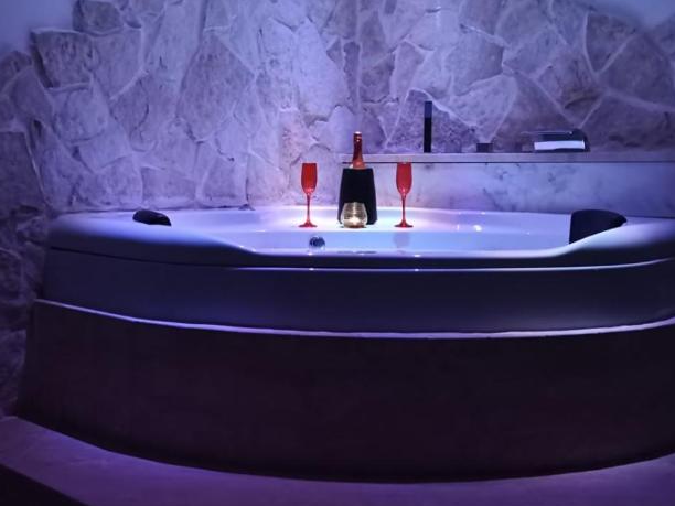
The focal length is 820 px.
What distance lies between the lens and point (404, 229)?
2810mm

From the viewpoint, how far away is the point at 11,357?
219cm

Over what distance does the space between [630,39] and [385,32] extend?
103cm

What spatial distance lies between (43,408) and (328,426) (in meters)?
0.87

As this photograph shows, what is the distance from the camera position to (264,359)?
168cm

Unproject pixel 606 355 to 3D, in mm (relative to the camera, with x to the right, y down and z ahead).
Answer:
(550, 208, 1770)

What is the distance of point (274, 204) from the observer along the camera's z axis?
10.3 feet

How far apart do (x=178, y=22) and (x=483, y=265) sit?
1.52m

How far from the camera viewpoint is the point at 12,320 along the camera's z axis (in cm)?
219

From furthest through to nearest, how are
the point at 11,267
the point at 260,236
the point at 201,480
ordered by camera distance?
the point at 260,236 → the point at 11,267 → the point at 201,480

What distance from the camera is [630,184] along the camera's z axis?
8.58ft

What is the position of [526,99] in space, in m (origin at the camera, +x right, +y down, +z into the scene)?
(0.70, -0.57, 3.09)

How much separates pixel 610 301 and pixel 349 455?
0.65 metres

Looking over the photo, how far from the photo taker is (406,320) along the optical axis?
1.70 metres

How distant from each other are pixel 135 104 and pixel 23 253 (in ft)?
2.08

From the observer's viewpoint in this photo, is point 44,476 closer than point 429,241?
Yes

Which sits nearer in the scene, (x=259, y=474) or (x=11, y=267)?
(x=259, y=474)

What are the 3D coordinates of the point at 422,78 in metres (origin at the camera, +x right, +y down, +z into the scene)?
(0.35, -0.72, 3.36)

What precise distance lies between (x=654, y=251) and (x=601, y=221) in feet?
1.36

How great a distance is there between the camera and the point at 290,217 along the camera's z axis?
299cm

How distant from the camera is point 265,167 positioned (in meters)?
3.10

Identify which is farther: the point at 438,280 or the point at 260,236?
the point at 260,236

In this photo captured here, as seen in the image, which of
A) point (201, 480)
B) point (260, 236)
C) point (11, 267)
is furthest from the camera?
point (260, 236)
